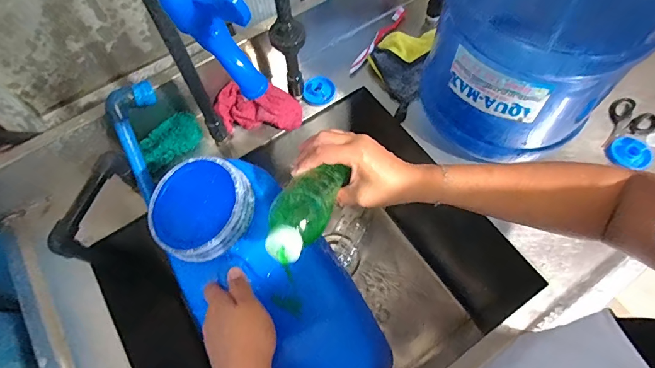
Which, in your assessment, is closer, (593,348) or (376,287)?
(593,348)

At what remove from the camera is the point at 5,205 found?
583 mm

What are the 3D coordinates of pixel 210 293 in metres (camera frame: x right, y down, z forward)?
(-0.119, 0.111, 0.390)

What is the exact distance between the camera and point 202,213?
438 millimetres

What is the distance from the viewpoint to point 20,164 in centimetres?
58.0

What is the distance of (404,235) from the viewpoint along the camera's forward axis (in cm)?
90.2

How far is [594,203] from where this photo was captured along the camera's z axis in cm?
38.3

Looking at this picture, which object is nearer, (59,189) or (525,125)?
(525,125)

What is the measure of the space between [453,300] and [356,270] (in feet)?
0.726

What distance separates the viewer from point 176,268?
0.454 meters

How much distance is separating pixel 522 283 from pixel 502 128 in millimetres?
239

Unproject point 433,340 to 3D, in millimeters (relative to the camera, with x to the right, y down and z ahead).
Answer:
(225, 332, 815)

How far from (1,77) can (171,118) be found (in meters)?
0.249

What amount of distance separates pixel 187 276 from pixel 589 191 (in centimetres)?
44.2

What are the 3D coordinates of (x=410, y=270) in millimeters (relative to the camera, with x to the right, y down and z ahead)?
(192, 197, 882)

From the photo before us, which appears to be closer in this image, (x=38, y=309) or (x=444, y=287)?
(x=38, y=309)

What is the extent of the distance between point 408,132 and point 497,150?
0.142m

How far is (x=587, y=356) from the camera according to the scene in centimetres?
26.1

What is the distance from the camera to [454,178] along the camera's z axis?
40.9 cm

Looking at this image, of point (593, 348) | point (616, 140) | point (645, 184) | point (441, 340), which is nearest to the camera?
point (593, 348)

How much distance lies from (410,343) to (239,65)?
2.412 ft

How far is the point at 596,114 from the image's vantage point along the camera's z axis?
64.5 cm

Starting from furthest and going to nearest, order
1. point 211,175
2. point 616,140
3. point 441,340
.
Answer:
point 441,340 > point 616,140 > point 211,175
